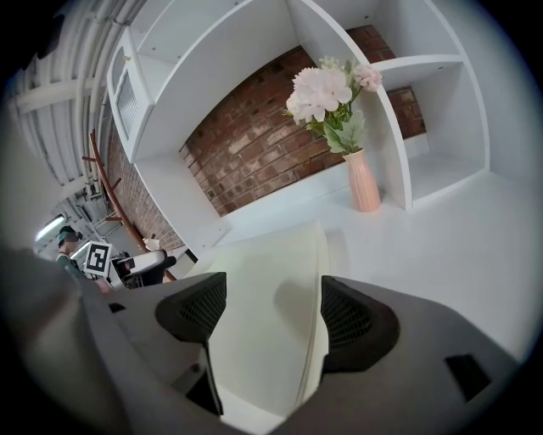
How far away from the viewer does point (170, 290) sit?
About 4.7 cm.

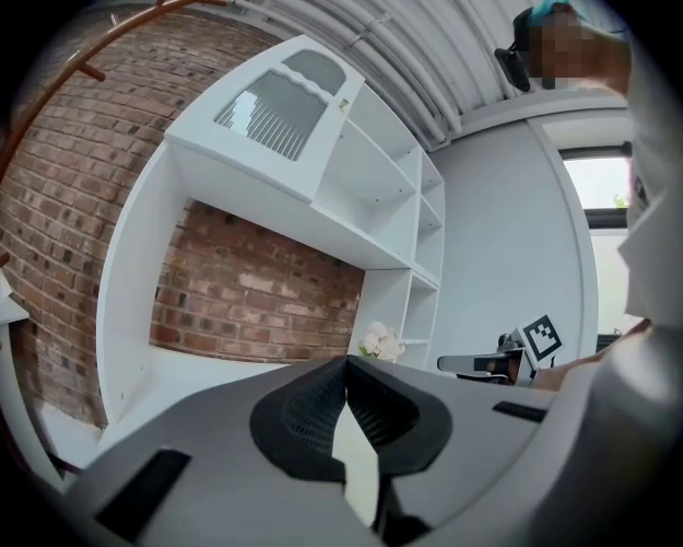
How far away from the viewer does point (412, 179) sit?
About 63.4 cm.

